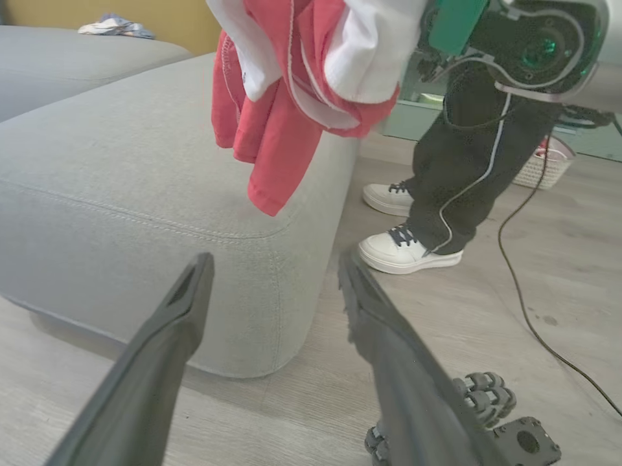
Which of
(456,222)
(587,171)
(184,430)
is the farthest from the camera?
(587,171)

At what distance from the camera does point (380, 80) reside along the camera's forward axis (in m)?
0.166

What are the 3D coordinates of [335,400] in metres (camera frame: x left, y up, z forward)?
(-0.040, -0.279, 0.540)

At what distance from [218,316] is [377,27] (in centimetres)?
31.1

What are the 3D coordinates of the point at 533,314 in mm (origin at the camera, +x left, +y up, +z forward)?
(-520, -191, 781)

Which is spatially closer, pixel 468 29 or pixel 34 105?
pixel 468 29

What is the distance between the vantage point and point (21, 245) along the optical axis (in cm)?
36.5

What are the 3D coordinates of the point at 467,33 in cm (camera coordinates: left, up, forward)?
(-7.8, 10.0, 15.9)

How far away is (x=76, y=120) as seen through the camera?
0.422 metres

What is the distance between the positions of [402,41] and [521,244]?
1.031 metres

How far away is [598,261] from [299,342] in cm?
102.6

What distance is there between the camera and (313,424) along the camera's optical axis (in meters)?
0.504

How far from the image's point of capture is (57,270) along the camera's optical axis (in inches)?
14.65

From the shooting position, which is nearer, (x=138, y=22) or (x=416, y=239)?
(x=416, y=239)

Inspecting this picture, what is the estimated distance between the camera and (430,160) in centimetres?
72.6

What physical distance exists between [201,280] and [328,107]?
13.9 cm

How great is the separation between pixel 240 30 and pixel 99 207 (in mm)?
259

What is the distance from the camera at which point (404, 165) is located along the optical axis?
1.344 metres

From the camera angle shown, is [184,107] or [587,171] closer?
[184,107]

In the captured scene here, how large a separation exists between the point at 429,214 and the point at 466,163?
0.502ft

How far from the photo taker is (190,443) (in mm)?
454

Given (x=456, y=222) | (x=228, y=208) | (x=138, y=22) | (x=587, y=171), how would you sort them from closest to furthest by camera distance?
1. (x=228, y=208)
2. (x=456, y=222)
3. (x=138, y=22)
4. (x=587, y=171)

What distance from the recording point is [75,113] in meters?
0.440
